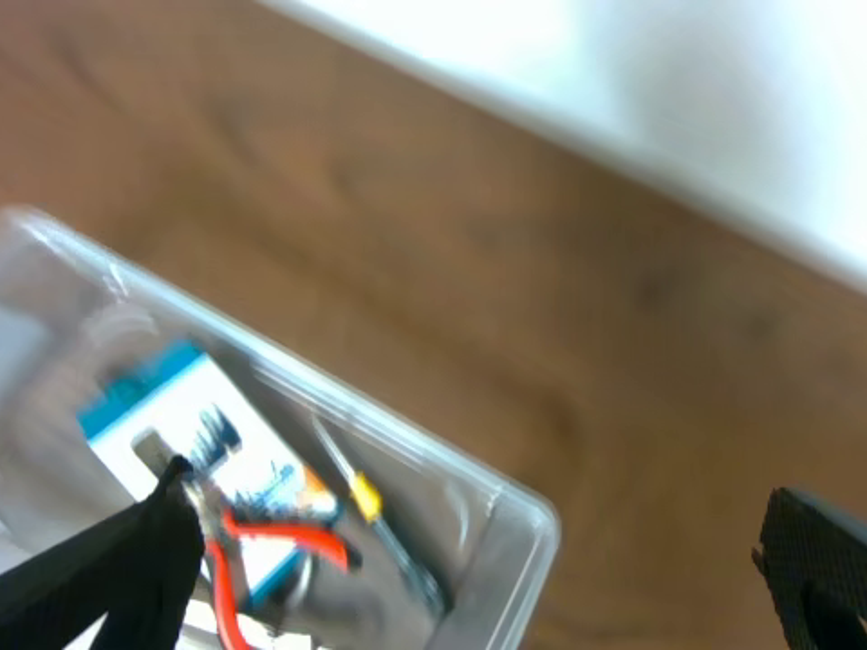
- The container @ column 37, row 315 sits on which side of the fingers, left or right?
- left
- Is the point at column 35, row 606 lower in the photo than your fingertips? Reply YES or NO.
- YES
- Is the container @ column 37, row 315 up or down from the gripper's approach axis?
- down
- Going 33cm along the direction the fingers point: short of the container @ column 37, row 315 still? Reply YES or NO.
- NO
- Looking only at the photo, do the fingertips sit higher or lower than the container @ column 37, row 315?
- lower
